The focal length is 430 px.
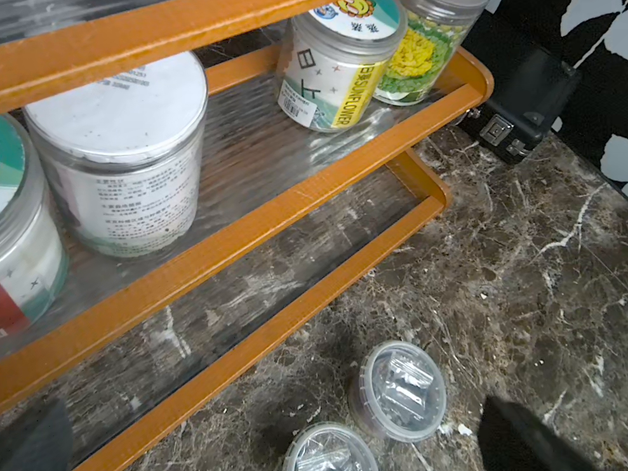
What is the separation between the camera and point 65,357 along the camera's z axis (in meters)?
0.217

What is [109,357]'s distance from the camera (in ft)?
1.207

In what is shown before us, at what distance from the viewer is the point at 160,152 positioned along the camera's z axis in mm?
180

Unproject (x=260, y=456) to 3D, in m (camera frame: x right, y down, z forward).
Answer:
(-0.047, 0.167, 0.372)

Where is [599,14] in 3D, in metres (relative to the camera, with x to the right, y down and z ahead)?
(0.421, -0.311, 0.641)

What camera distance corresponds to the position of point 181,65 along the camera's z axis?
0.658 feet

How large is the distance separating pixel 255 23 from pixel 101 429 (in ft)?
1.043

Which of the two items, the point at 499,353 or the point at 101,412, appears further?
the point at 499,353

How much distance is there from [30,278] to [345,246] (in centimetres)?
33.6

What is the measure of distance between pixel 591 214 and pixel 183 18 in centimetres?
63.0

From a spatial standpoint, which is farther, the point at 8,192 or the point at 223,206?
the point at 223,206

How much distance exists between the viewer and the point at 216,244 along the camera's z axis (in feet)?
0.887

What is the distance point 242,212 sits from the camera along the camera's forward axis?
0.950 ft

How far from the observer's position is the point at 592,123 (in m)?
0.719

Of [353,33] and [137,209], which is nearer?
[137,209]

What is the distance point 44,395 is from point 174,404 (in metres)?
0.106

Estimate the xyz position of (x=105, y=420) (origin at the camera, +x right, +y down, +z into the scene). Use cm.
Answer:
(-16.9, 13.7, 34.7)

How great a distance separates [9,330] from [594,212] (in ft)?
2.231

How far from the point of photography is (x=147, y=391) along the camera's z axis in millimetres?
365

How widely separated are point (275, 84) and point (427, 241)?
27.1cm

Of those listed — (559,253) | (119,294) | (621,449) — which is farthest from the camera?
(559,253)

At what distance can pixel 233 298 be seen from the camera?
42.2 cm

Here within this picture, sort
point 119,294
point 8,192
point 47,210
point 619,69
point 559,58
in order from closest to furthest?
1. point 8,192
2. point 47,210
3. point 119,294
4. point 619,69
5. point 559,58
